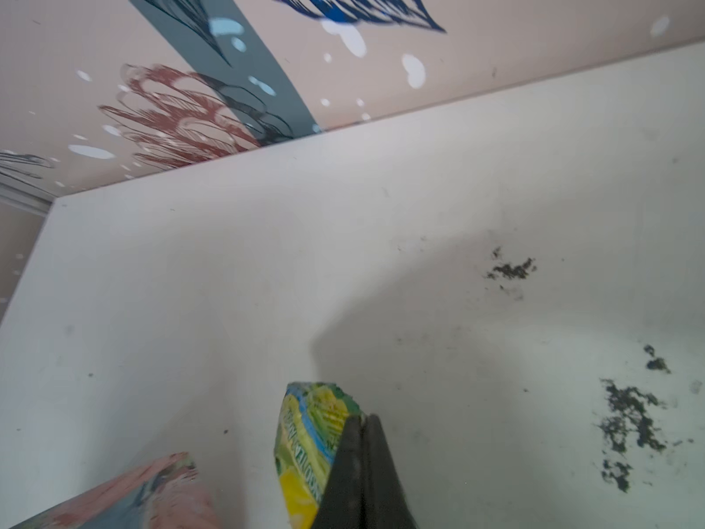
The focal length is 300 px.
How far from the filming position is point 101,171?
49.4cm

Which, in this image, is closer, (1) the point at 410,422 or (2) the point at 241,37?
(1) the point at 410,422

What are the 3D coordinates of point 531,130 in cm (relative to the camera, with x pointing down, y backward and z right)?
(-9.1, -21.1, 13.1)

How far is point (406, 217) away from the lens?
23.6 centimetres

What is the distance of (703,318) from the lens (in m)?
0.145

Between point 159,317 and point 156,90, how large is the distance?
9.00 inches

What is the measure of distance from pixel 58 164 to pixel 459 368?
66.2 centimetres

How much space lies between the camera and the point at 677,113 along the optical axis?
0.174 metres

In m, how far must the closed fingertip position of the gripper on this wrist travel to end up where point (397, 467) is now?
0.111

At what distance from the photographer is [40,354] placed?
1.414 feet

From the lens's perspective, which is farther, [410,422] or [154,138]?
[154,138]

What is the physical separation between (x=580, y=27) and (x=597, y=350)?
0.203 metres

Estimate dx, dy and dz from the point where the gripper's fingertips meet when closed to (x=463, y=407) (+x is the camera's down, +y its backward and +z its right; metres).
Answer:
(0.031, -0.082, 0.064)

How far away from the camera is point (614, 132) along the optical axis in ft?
0.611

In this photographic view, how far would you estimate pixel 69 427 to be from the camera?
0.352 meters

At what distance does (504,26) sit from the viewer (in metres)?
0.208

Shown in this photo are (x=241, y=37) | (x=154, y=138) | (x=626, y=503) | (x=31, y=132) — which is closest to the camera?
(x=626, y=503)

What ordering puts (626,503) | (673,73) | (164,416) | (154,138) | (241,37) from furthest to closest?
(154,138), (164,416), (241,37), (673,73), (626,503)

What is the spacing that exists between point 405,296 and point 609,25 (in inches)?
8.72

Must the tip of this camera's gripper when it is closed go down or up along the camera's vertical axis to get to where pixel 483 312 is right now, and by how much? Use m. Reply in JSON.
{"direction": "up", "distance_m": 0.020}

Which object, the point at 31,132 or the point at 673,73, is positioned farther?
the point at 31,132

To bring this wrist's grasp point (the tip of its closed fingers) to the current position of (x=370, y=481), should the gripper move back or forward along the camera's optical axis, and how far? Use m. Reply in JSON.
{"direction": "back", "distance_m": 0.028}

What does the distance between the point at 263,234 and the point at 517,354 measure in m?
0.241

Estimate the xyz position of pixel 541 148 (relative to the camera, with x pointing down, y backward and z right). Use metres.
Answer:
(-0.076, -0.205, 0.134)

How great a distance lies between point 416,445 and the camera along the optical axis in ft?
0.595

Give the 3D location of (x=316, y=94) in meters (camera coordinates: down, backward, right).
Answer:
(-0.154, -0.290, -0.035)

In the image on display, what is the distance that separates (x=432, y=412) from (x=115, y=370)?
357 mm
